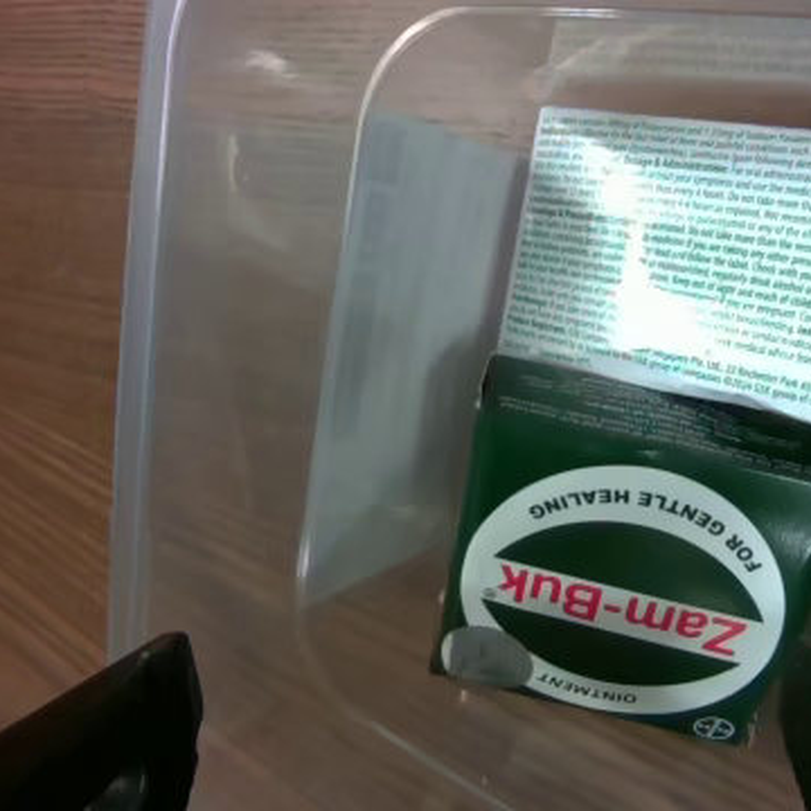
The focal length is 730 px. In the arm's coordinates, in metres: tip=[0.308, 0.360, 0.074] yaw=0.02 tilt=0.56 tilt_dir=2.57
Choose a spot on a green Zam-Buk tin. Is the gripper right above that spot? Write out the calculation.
Green Zam-Buk tin: pixel (663, 505)
Where the gripper would land: (680, 512)
Offset right in the image ≈ 0.010 m (measured in the arm's xy plane; from this camera angle, the point appears left of the landing spot)
Offset up in the image ≈ 0.016 m
Image right, in the arm's axes = (cos(yaw), sin(yaw)) = (cos(0.02), sin(0.02)) = (1.000, 0.020)
Image up, in the arm's axes = (-sin(yaw), cos(yaw)) = (-0.020, 1.000)
Move = offset right · image right + offset up · image up = 0.010 · (1.000, 0.020) + 0.016 · (-0.020, 1.000) = (0.010, 0.016) m
Goal = tip + move = (0.308, 0.360) + (0.010, 0.016) = (0.318, 0.376) m
Distance to move = √(0.010² + 0.016²) = 0.019 m
Lined up (within 0.02 m)? 0.019 < 0.02, so yes
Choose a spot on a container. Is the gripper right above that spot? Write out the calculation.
Container: pixel (318, 262)
Where the gripper would land: (680, 512)
Offset right in the image ≈ -0.107 m
Offset up in the image ≈ 0.060 m
Image right, in the arm's axes = (cos(yaw), sin(yaw)) = (cos(0.02), sin(0.02)) = (1.000, 0.020)
Image up, in the arm's axes = (-sin(yaw), cos(yaw)) = (-0.020, 1.000)
Move = offset right · image right + offset up · image up = -0.107 · (1.000, 0.020) + 0.060 · (-0.020, 1.000) = (-0.108, 0.058) m
Goal = tip + move = (0.308, 0.360) + (-0.108, 0.058) = (0.200, 0.418) m
Distance to move = √((-0.108)² + 0.058²) = 0.123 m
Lined up (within 0.02 m)? 0.123 ≥ 0.02, so no
